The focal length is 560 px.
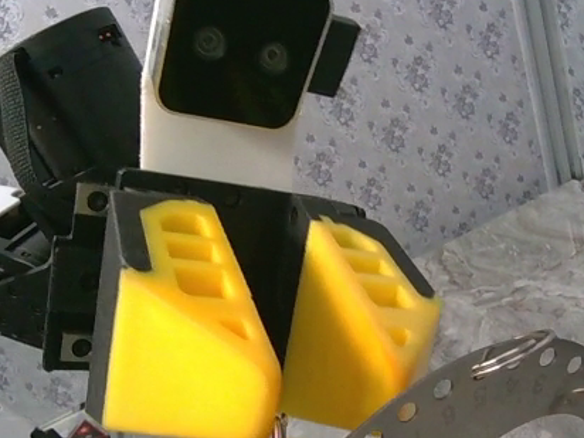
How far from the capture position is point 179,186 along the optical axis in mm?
161

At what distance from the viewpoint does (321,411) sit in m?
0.133

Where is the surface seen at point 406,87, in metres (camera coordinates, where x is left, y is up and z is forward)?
(-0.157, 0.181, 0.786)

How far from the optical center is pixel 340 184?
0.793 metres

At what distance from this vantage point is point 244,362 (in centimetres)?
9.4

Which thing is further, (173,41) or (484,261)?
(484,261)

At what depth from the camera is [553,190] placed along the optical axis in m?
0.825

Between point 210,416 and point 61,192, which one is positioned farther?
point 61,192

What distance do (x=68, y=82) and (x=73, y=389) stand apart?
651mm

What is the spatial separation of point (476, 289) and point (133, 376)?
61.9 cm

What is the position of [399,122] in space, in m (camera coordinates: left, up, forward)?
(-0.149, 0.134, 0.796)

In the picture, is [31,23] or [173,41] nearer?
[173,41]

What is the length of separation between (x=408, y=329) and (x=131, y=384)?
0.059 m

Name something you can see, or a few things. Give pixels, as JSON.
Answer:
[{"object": "keyring", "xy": [482, 397]}]

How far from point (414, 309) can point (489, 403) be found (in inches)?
1.03

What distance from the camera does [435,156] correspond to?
2.710 feet

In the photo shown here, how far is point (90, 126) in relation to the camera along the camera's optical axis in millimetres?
215

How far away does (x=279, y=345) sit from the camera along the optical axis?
16.1 centimetres
